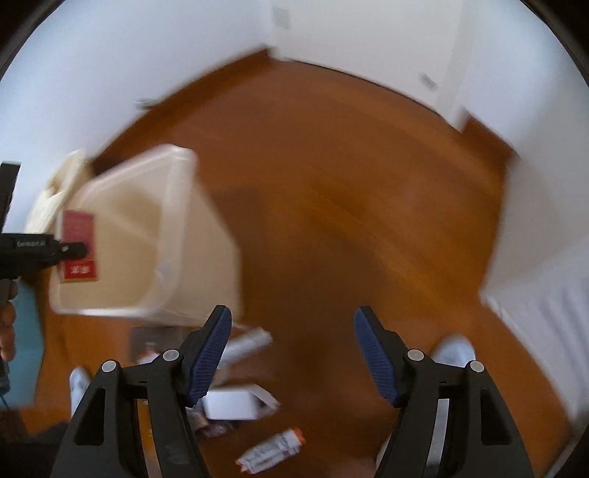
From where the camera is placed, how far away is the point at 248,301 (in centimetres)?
39.6

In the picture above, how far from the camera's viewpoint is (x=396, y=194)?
1.527ft

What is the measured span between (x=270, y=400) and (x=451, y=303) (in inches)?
15.33

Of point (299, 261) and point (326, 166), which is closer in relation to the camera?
point (299, 261)

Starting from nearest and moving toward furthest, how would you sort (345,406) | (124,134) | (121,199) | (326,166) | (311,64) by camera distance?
(121,199) → (345,406) → (326,166) → (124,134) → (311,64)

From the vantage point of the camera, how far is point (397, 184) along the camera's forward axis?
47.7 cm

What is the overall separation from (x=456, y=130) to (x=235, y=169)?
0.770 m

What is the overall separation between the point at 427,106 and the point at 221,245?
83.5cm

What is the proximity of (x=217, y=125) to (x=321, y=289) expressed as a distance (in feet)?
1.946

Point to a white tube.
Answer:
(250, 342)

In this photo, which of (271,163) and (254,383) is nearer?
(254,383)

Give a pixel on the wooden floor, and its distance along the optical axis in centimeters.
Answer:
(350, 220), 44.6 centimeters

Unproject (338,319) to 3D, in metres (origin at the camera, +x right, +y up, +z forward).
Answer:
(0.078, -0.117, 0.374)

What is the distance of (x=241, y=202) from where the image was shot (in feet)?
1.576

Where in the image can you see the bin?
(198,235)

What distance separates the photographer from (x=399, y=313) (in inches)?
14.50

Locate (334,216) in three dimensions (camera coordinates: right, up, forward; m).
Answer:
(0.083, 0.073, 0.452)

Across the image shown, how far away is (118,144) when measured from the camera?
610 mm

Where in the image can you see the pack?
[79, 228]

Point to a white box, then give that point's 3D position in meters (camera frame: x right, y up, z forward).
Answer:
(235, 404), at (-0.098, -0.256, 0.306)

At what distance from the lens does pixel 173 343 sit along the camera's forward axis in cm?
36.6

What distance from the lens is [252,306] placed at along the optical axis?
0.392 metres
